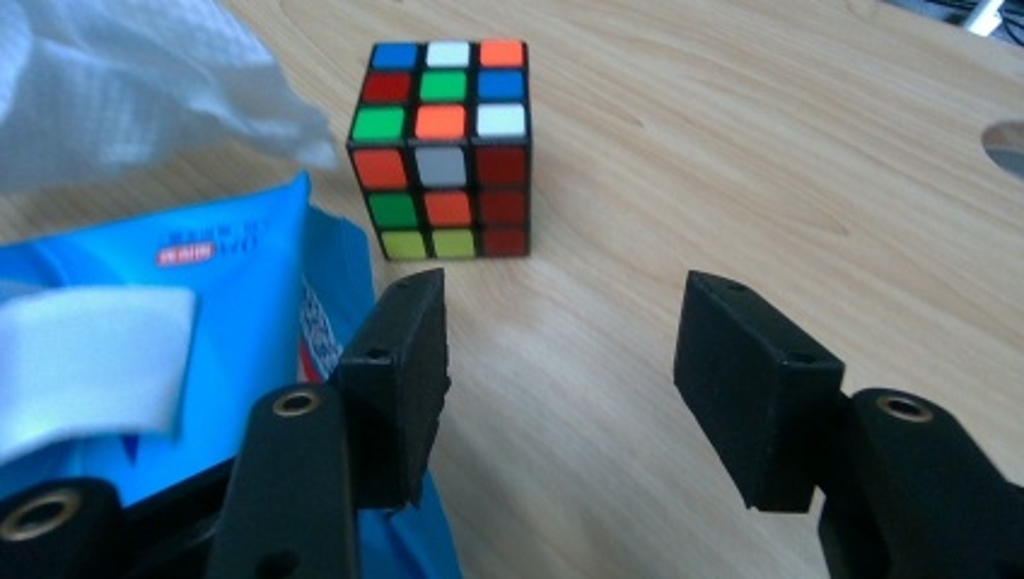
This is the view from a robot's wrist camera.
In image terms, which way, right or left, should the gripper shift to go from the wipe seen at <95, 341> over to the colour cube seen at <438, 136>?
Answer:
right
Is the right half of the image free of the wipe seen at <95, 341>?
Answer:
yes
If the colour cube seen at <438, 136> were picked up and set down right beside the wipe seen at <95, 341>, would it have moved mostly away from the camera or toward the camera?
Answer:
toward the camera
Suppose the image is mirrored top-to-bottom; is the wipe seen at <95, 341> then positioned higher in it than the colour cube seen at <438, 136>?
Answer:
yes
